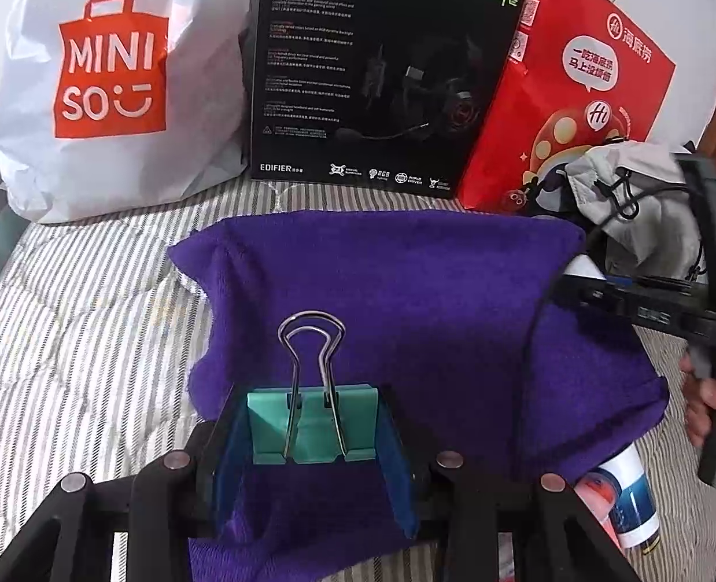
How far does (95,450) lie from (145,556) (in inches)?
6.13

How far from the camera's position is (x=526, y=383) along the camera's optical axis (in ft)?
0.75

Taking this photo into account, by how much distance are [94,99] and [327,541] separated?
282 mm

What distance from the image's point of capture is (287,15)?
0.662 feet

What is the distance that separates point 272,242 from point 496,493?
0.665ft

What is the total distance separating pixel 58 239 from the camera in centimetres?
22.8

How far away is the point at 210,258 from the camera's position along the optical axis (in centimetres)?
20.4

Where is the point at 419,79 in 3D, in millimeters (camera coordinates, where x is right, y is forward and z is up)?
(56, 257, 175)

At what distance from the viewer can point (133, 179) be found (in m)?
0.22

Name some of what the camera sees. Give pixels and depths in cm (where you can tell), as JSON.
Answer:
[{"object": "red paper bag", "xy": [572, 74], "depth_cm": 23.3}, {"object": "white shopping bag", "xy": [110, 62], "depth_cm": 14.4}, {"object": "purple towel", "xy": [376, 294], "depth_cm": 25.0}, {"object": "blue-and-white tube", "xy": [633, 502]}, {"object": "striped bed", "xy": [75, 340], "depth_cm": 18.0}, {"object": "black headset box", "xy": [376, 62], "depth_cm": 24.2}]

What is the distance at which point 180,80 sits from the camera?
179 mm

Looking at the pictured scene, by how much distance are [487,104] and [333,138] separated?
147mm

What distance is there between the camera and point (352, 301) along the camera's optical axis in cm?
24.2

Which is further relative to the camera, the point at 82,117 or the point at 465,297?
the point at 465,297

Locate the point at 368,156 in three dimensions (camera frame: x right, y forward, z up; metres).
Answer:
(0.012, 0.312, 0.124)

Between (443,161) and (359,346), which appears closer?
(359,346)

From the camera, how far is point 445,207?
0.35 m

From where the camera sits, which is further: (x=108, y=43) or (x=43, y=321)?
(x=43, y=321)
